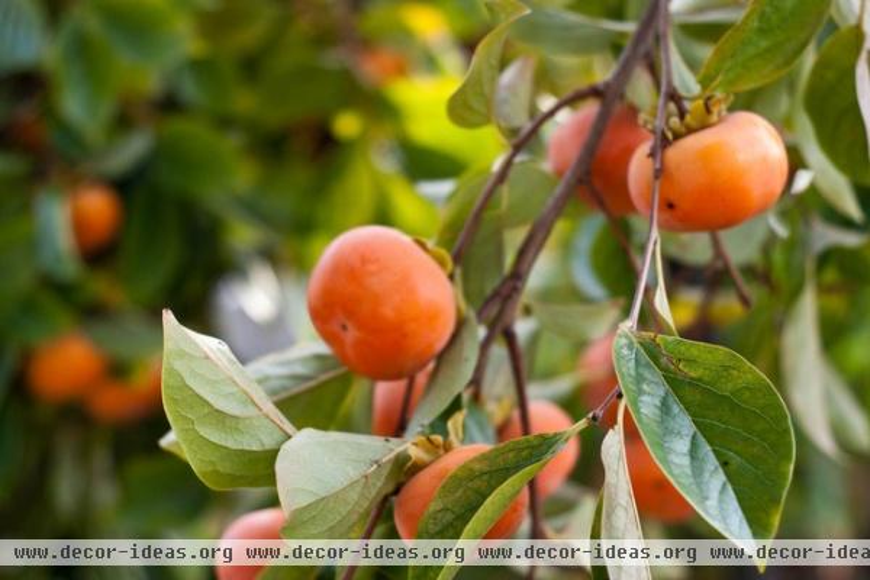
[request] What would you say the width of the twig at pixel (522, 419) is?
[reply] 0.4 centimetres
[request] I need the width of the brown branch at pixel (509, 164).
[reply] 0.6 centimetres
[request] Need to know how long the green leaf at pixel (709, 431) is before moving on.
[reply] 10.0 centimetres
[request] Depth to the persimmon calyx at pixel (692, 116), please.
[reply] 81.2 centimetres
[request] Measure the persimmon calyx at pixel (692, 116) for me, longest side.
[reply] 4.2 centimetres
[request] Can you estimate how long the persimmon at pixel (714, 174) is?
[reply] 7.0 centimetres
